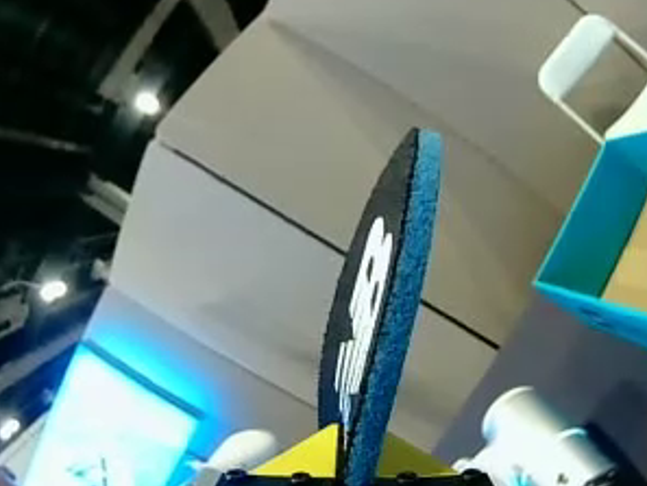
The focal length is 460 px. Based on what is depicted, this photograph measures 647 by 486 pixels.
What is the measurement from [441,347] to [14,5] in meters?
4.41

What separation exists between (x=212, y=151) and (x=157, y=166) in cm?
22.2

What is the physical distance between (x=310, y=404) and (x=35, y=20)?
13.713 feet

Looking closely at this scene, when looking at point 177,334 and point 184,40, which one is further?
point 184,40

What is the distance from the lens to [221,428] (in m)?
1.97

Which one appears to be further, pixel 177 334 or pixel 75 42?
pixel 75 42

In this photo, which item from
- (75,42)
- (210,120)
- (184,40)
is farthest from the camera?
(184,40)

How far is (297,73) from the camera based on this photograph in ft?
5.75

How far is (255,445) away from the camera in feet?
2.25

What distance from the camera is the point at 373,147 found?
5.737 feet

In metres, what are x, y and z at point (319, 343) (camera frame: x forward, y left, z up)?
(1.876, 0.020, -0.415)

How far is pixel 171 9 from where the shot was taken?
4.72 meters

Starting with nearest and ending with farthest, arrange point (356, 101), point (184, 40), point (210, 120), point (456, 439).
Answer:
1. point (456, 439)
2. point (210, 120)
3. point (356, 101)
4. point (184, 40)

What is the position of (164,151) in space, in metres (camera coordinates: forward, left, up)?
(1.588, 0.583, 0.335)

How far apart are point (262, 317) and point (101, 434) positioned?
3.161 feet

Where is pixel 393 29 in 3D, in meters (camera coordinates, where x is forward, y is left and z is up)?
(1.740, -0.276, 0.886)

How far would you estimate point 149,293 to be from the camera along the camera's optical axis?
6.349 feet

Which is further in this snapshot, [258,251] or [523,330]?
[258,251]

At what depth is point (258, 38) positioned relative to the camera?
5.786 ft

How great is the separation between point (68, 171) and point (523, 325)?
558.2 cm

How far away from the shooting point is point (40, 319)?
563.7 centimetres

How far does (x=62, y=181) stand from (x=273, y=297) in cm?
453.2

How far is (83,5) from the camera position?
12.352 ft
